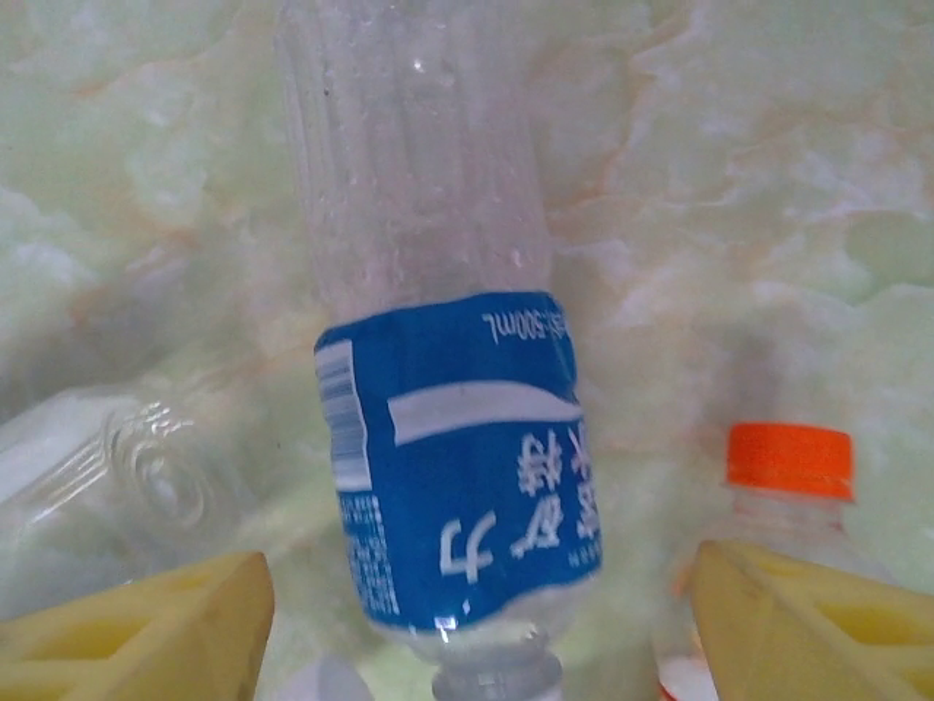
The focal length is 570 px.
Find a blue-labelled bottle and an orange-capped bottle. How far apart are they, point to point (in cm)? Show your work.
Blue-labelled bottle: at (461, 453), depth ≈ 11.5 cm
Orange-capped bottle: at (790, 466), depth ≈ 14.4 cm
Gap across the image ≈ 8.4 cm
Depth gap = 14.4 - 11.5 = 2.9 cm
Total distance = √(gap across the image² + depth gap²) = √(8.4² + 2.9²) = 8.9 cm
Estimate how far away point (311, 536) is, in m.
0.176
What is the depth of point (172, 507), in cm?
17.7
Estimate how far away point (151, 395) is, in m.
0.179
